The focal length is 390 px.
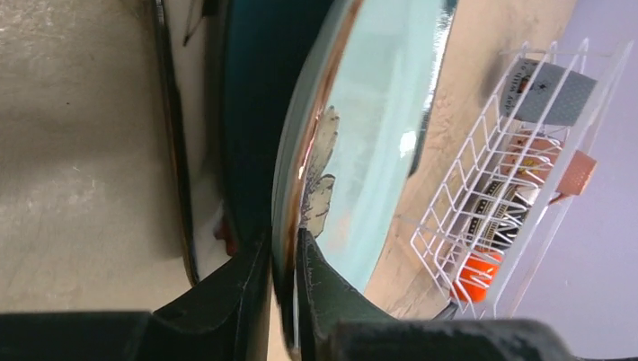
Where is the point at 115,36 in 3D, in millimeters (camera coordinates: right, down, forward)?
(-73, -52, 134)

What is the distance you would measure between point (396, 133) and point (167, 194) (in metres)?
0.135

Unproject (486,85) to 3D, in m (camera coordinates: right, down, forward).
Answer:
(0.202, -0.114, 0.471)

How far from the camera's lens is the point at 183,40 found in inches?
5.13

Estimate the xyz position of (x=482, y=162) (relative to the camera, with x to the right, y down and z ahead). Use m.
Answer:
(0.242, -0.026, 0.581)

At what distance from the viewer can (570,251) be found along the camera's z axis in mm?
761

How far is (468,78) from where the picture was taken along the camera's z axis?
0.414 m

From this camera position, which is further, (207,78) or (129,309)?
(129,309)

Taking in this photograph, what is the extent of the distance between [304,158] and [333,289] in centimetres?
3.8

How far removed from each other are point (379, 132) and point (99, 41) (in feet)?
0.473

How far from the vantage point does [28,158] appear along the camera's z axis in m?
0.128

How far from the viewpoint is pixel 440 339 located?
0.033 meters

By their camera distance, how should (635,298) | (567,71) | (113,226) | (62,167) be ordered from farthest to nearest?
(635,298) → (567,71) → (113,226) → (62,167)

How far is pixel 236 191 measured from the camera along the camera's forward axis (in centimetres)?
16.9

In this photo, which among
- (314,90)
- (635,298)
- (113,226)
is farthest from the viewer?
(635,298)

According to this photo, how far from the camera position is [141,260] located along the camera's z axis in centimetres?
18.2

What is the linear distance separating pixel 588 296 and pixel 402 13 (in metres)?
0.784

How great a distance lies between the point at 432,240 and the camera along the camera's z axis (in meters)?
0.542

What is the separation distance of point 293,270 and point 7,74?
0.350 feet

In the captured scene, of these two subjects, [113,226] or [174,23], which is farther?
[113,226]

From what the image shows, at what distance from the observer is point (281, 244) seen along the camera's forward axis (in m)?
0.112

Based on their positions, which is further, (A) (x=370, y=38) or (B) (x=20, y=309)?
(A) (x=370, y=38)

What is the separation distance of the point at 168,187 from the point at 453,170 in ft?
1.306
